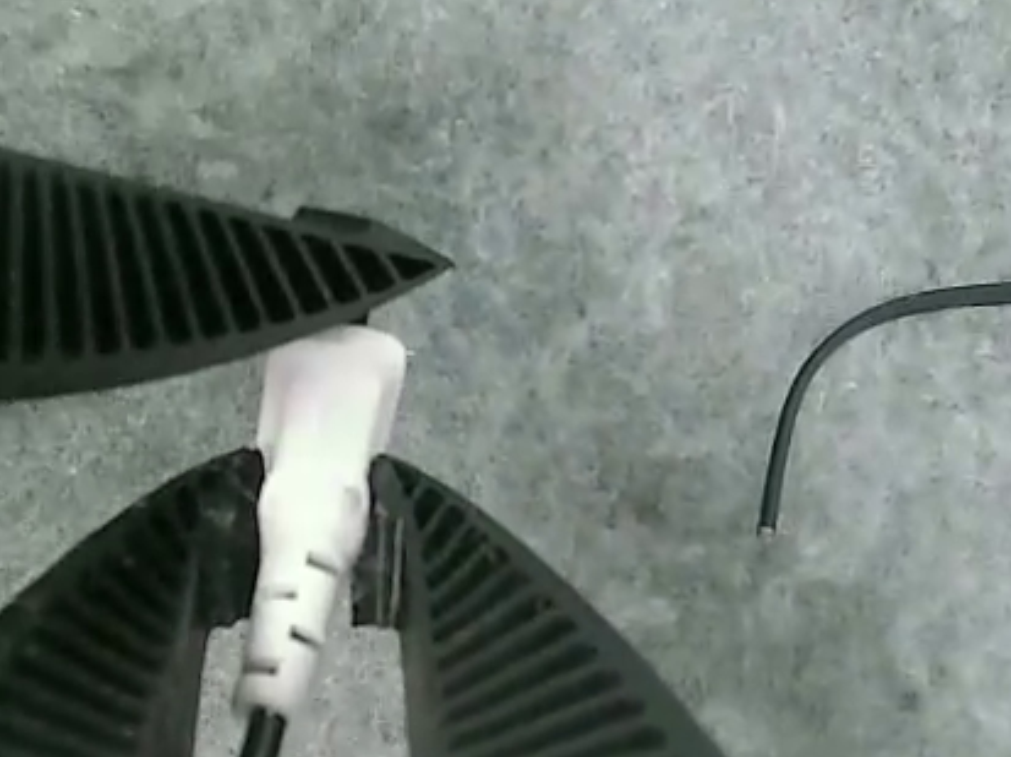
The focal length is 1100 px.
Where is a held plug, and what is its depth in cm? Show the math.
Position in the image: (324, 393)
Endpoints: (258, 510), (367, 528)
Apparent size = √((367 − 258)² + (528 − 510)²) = 110 px
Actual size ≈ 1.2 cm
Depth = focal length × actual size / apparent size = 1100 × 1.2 / 110 = 12.0 cm
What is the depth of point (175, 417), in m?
0.231
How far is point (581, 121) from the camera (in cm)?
24.7
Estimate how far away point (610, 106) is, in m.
0.249
